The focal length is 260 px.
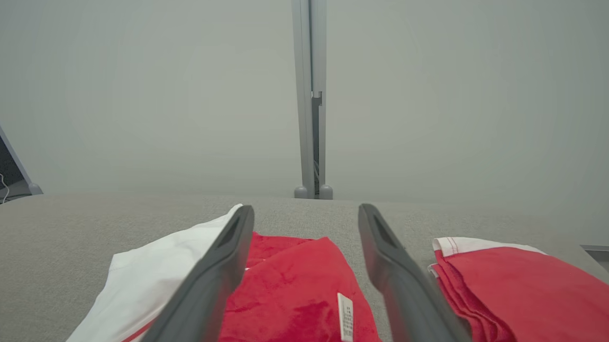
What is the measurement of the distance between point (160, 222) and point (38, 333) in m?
0.19

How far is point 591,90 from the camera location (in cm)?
57.0

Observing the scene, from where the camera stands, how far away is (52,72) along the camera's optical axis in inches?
28.10

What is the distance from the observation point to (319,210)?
0.43 m

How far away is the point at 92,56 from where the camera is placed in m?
0.68

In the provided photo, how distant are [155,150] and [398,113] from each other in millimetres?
687

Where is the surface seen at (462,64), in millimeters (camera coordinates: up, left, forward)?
(236, -347, 592)

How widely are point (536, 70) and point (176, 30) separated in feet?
2.69

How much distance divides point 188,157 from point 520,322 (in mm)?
793

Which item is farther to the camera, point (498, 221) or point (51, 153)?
point (51, 153)

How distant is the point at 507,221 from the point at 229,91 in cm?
64.0

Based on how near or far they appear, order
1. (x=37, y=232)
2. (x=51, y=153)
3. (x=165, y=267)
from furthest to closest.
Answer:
(x=51, y=153) → (x=37, y=232) → (x=165, y=267)

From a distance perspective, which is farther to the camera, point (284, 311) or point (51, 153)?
point (51, 153)

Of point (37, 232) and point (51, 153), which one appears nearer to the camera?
point (37, 232)

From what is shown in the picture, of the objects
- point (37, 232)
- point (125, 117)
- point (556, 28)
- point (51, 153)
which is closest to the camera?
point (37, 232)

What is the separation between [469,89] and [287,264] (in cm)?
62.0

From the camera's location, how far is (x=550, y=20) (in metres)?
0.53

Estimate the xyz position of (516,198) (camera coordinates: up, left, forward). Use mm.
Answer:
(-74, -575, 701)

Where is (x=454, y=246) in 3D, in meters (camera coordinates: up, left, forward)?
(-0.079, -0.157, 0.270)

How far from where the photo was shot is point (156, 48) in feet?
2.15

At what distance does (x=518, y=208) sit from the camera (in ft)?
2.33

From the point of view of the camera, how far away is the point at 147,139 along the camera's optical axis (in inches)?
30.21

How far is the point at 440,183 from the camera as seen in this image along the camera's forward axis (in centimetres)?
71.5
